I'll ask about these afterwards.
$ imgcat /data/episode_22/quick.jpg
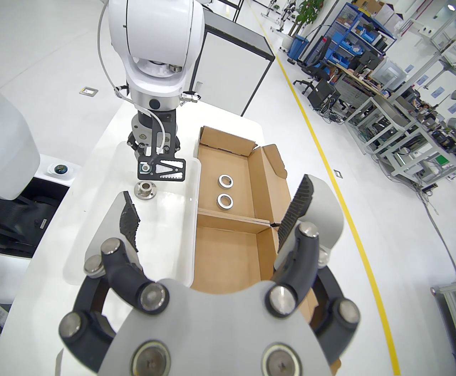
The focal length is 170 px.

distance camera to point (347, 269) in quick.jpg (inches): 55.9
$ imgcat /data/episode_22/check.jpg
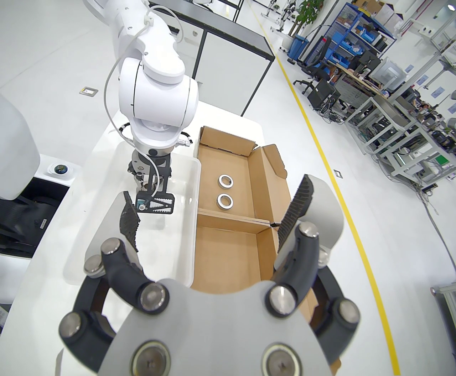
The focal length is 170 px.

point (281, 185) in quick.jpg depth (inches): 29.8
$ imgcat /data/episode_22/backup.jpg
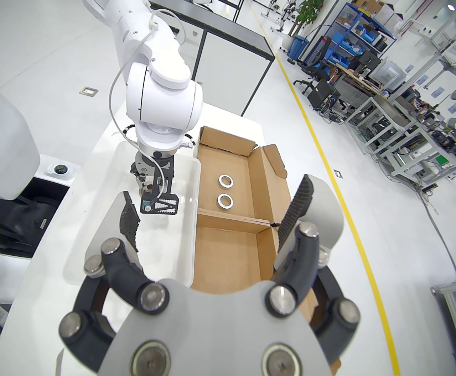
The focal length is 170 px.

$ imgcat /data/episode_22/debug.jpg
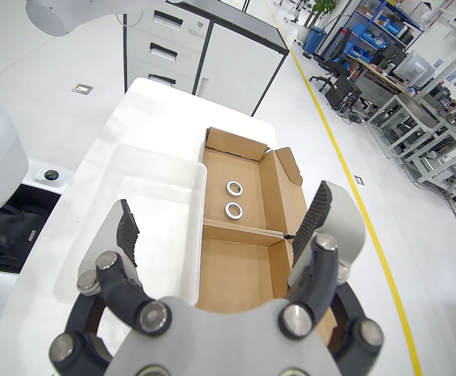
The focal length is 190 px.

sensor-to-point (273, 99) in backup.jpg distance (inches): 114.2
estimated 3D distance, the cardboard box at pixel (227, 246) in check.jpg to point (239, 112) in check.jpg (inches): 36.5
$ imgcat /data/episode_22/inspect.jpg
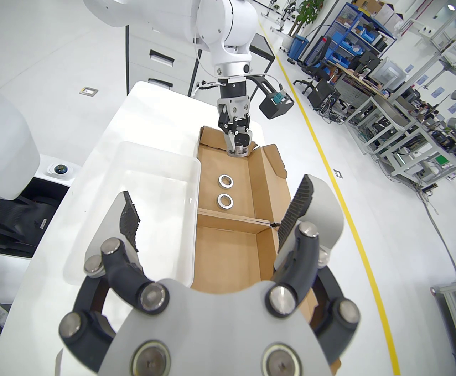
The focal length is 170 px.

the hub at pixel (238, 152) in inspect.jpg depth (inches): 16.7
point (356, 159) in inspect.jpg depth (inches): 106.6
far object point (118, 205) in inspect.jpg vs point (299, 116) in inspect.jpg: point (299, 116) in inspect.jpg
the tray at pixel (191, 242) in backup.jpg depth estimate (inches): 13.2
